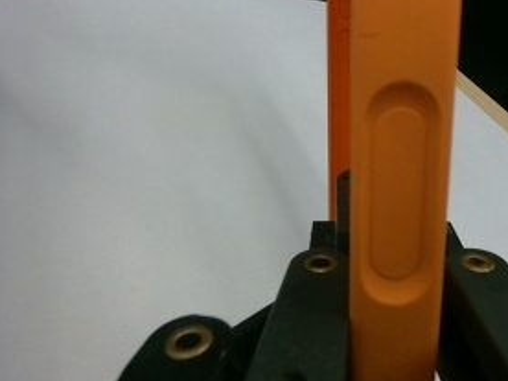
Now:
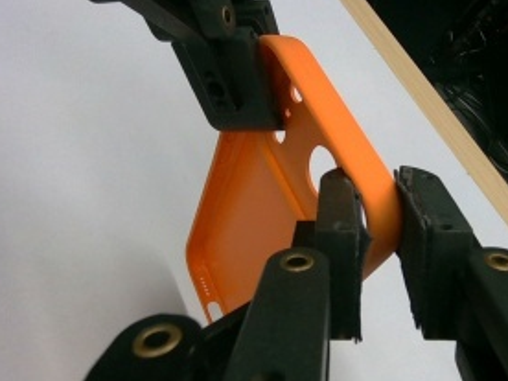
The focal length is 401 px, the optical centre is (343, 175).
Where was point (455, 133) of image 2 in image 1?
out of view
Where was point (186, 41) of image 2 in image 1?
moved
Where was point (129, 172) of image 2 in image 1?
[240, 164]
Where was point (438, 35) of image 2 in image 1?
[501, 94]
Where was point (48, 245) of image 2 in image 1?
[175, 216]
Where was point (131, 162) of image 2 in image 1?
[241, 157]
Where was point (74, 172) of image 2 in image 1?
[194, 161]
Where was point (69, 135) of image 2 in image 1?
[189, 135]
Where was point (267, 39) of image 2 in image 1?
moved
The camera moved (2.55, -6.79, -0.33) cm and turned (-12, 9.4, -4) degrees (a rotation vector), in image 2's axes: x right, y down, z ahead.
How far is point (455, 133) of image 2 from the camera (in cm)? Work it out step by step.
Match in image 1: out of view, so can't triangulate
Estimated depth ≈ 53.2 cm
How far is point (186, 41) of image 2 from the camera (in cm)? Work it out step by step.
Match in image 1: it moved, so can't triangulate
Estimated depth ≈ 10.5 cm
